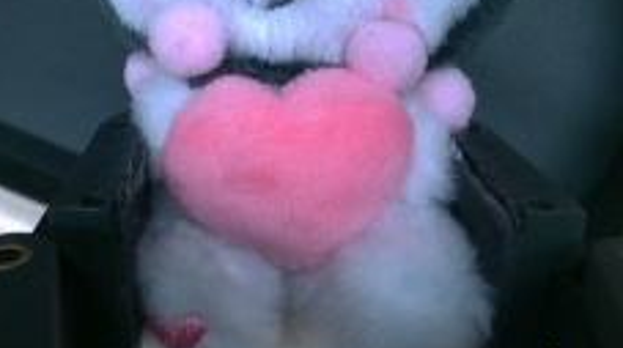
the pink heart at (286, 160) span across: 2.7 cm
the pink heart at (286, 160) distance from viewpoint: 6.6 cm
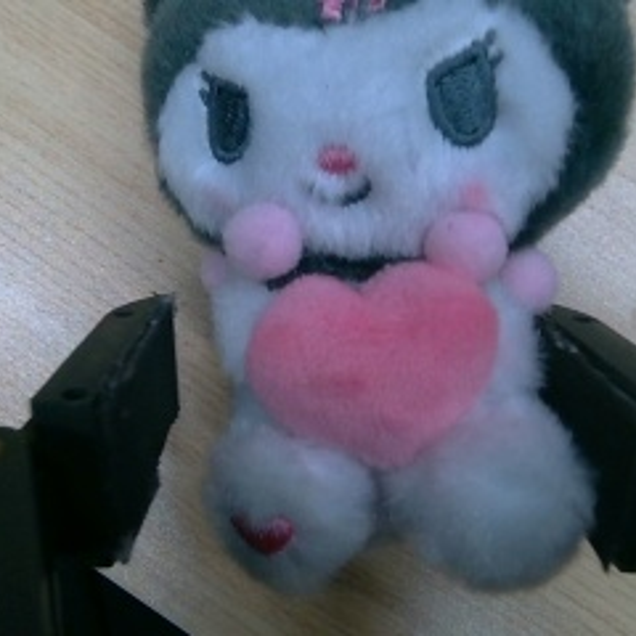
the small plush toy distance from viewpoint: 6.9 cm
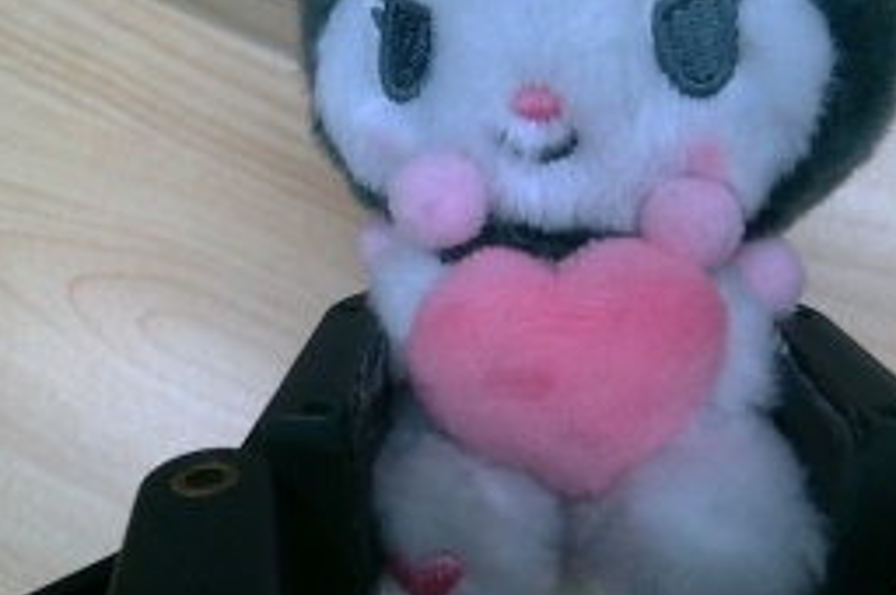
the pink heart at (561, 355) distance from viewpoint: 6.6 cm
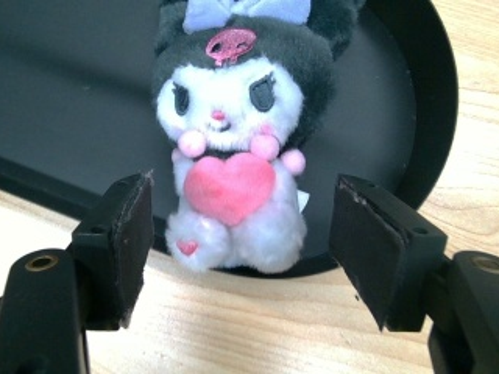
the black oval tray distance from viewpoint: 17.4 cm
